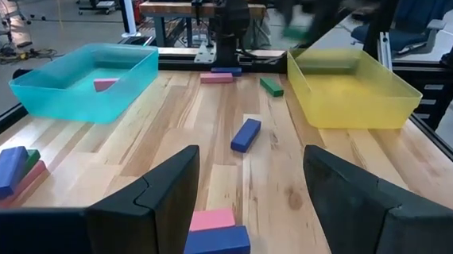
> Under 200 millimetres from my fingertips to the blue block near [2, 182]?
no
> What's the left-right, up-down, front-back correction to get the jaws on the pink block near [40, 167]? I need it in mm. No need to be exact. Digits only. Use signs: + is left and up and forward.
273, -133, 205
